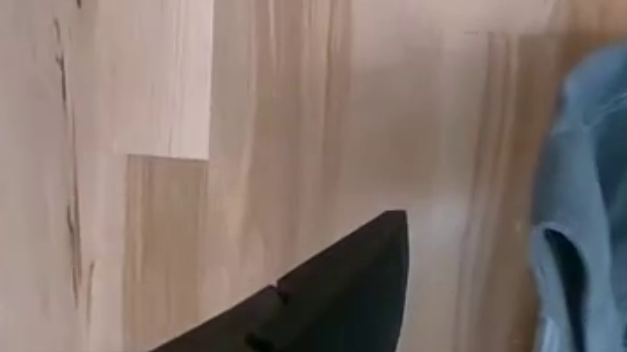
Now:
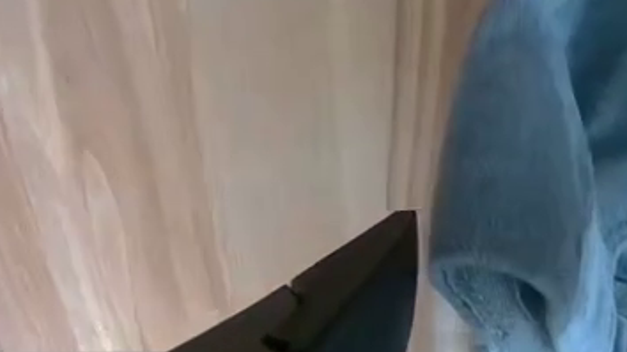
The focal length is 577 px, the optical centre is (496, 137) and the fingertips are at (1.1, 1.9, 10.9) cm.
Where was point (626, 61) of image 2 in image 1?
out of view
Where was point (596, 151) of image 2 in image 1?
[612, 230]
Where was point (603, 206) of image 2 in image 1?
[615, 276]
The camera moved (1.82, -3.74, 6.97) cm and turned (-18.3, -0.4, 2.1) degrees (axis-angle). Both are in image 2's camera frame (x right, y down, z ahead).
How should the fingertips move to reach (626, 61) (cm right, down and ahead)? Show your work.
Match in image 1: out of view, so can't triangulate
Depth: about 13.0 cm
Right of the camera = (x - centre x) * depth / focal length = (626 - 496) * 13.0 / 577 = 2.9 cm
Down from the camera = (y - centre y) * depth / focal length = (61 - 137) * 13.0 / 577 = -1.7 cm
Offset = (right, down, depth) - fingertips = (2.9, -1.7, 13.0) - (1.1, 1.9, 10.9) = (1.8, -3.6, 2.1) cm
Between the fingers? no
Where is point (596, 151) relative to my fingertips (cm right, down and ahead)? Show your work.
Match in image 1: (612, 230)
Lens distortion: small
Without the rotation = (612, 230) rotated by (18.3, 0.4, -2.1) degrees = (616, 40)
Parallax in y = 40 - 151 = -111 px
Pixels from centre = 40 - 137 = -97 px
Depth = (focal length * move down - pixels from centre * move ahead) / parallax = (577 * (-3.74) - (-97) * 6.97) / (-111) = (-2157.98 - (-676.09)) / (-111) = -1481.89 / (-111) = 13.4 cm
Right of the camera = (x - centre x) * depth / focal length = (596 - 496) * 13.4 / 577 = 2.3 cm
Down from the camera = (y - centre y) * depth / focal length = (151 - 137) * 13.4 / 577 = 0.3 cm
Offset = (right, down, depth) - fingertips = (2.3, 0.3, 13.4) - (1.1, 1.9, 10.9) = (1.2, -1.6, 2.5) cm
Between the fingers? no
